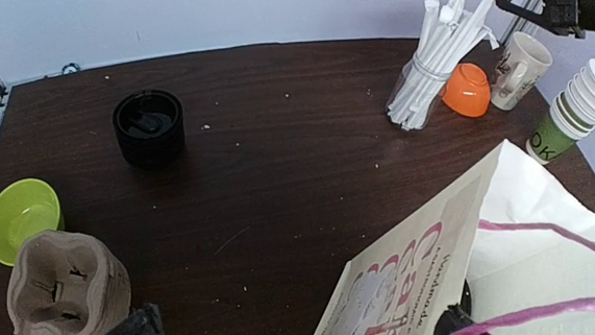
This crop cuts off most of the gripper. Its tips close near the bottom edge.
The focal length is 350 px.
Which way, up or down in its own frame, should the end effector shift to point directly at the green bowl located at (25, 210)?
Move down.
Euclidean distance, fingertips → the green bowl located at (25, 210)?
I estimate 436 millimetres.
